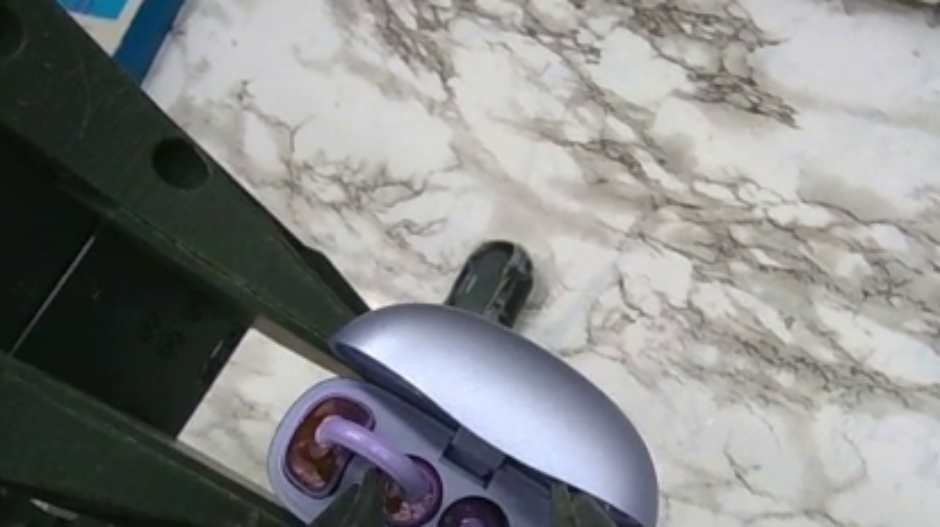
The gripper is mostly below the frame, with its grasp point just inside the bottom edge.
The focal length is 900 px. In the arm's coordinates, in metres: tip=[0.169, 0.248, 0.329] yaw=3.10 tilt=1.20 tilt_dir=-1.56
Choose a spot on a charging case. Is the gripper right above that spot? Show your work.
Charging case: at (498, 418)
Going straight down, the gripper lands at: (469, 511)
Offset right in the image ≈ 0.009 m
Offset up in the image ≈ 0.010 m
Image right, in the arm's axes = (cos(yaw), sin(yaw)) = (cos(3.10), sin(3.10)) = (-0.999, 0.042)
Image up, in the arm's axes = (-sin(yaw), cos(yaw)) = (-0.042, -0.999)
Move = offset right × image right + offset up × image up = 0.009 × (-0.999, 0.042) + 0.010 × (-0.042, -0.999) = (-0.009, -0.010) m
Goal = tip + move = (0.169, 0.248) + (-0.009, -0.010) = (0.160, 0.238) m
Distance to move = √((-0.009)² + (-0.010)²) = 0.013 m
Lined up (within 0.02 m)? 0.013 < 0.02, so yes
